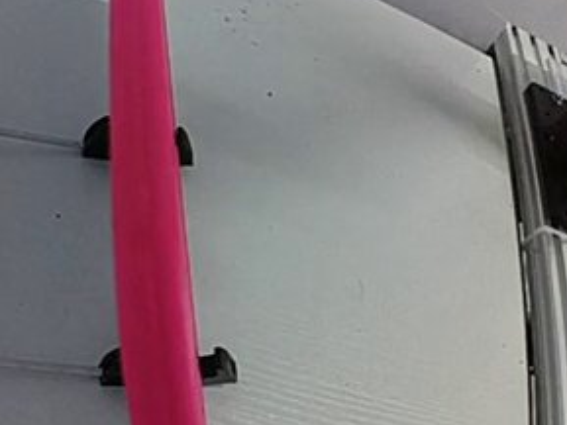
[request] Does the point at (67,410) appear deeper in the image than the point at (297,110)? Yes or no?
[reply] No.
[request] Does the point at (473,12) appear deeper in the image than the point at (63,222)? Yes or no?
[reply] Yes.
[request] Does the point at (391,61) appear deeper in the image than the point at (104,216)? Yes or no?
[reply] Yes.
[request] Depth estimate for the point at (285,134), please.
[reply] 51.7 centimeters.
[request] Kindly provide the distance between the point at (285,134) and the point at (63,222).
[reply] 19.8 centimeters.
